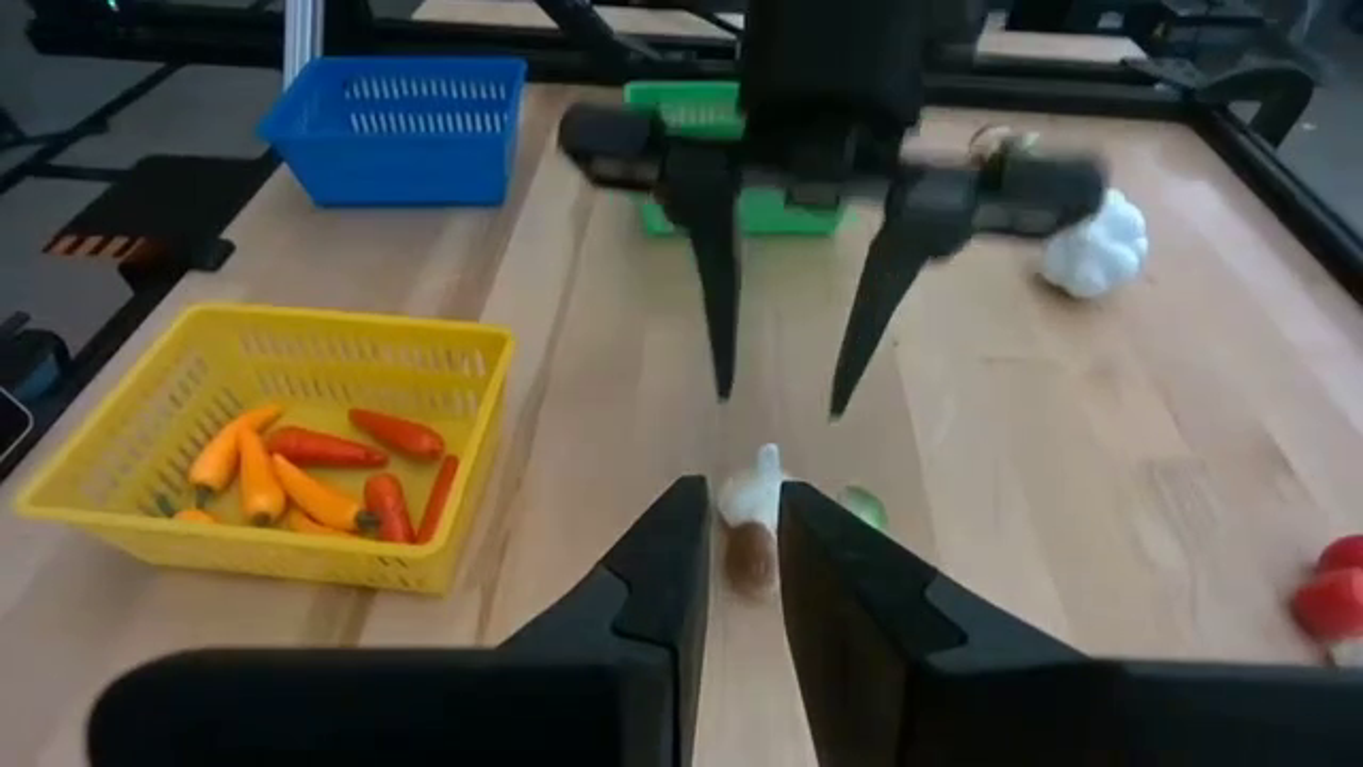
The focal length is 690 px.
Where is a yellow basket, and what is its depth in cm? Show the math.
Position in the image: (239, 358)
Edges: (251, 572), (277, 309)
Size in the image = √((277 - 251)² + (572 - 309)²) = 264 px
Actual size ≈ 11.4 cm
Distance from the camera = focal length · actual size / size in the image = 690 · 11.4 / 264 = 29.8 cm
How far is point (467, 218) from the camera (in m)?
0.46
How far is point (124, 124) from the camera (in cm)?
221.3
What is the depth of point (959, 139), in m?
0.56
